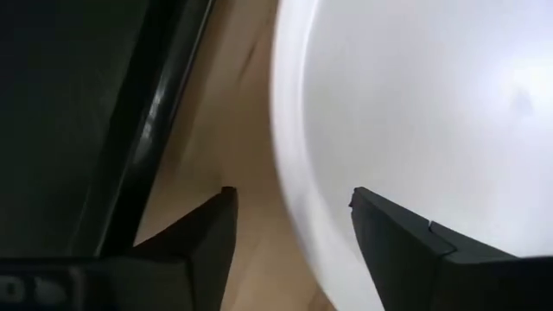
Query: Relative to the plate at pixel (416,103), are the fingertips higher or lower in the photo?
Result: Lower.
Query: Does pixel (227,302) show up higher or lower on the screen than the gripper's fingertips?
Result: Lower.
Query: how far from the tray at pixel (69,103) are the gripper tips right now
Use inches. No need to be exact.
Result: 4 inches.
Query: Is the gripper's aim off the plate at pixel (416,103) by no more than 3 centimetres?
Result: No.
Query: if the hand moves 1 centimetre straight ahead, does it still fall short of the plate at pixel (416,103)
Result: Yes.
